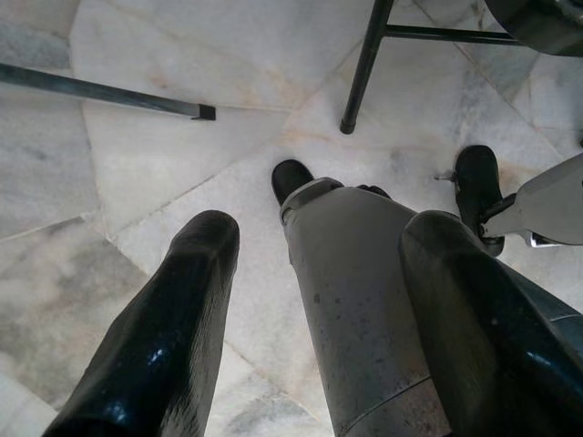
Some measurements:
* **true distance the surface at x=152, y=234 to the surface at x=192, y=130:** 0.172 m
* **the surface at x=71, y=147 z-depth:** 0.547 m
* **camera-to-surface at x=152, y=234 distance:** 0.566 m
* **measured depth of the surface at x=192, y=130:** 0.557 m
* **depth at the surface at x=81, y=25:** 0.531 m
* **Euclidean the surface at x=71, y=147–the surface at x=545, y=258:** 0.776 m
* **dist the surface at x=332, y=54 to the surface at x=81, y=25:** 0.373 m
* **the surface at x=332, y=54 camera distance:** 0.556 m
